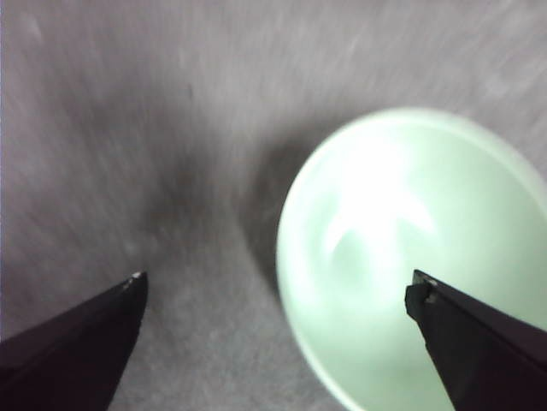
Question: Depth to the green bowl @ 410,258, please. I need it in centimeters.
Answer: 23.7 centimeters

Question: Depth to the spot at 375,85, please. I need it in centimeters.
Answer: 27.2 centimeters

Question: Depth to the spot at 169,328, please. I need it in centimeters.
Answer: 19.7 centimeters

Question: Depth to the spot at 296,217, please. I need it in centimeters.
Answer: 17.7 centimeters

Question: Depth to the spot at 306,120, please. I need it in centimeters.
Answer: 25.1 centimeters

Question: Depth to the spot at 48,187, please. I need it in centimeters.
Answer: 20.5 centimeters

